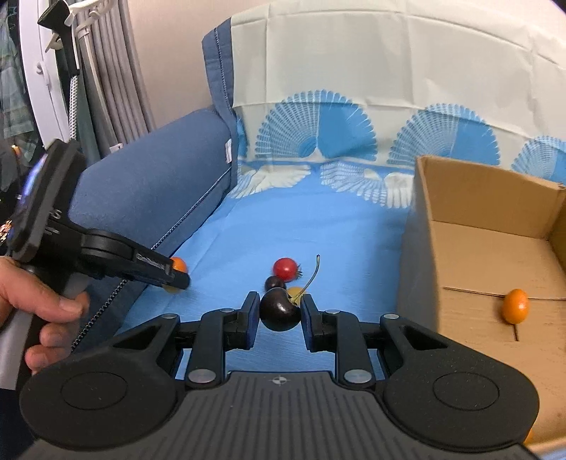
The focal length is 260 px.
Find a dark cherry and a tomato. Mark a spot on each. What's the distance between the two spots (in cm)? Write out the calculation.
Dark cherry: at (279, 315), depth ≈ 12.8 cm
Tomato: at (286, 267), depth ≈ 33.8 cm
Difference across the image ≈ 0.7 cm
Depth difference = 33.8 − 12.8 = 21.0 cm
Distance = √(difference across the image² + depth difference²) = √(0.7² + 21.0²) = 21.0 cm
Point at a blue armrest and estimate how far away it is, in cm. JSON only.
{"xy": [163, 184], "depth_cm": 39.8}
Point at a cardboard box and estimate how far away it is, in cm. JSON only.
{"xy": [486, 230], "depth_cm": 32.0}
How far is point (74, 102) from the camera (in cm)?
47.9
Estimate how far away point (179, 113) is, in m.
0.843
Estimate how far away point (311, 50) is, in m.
0.457
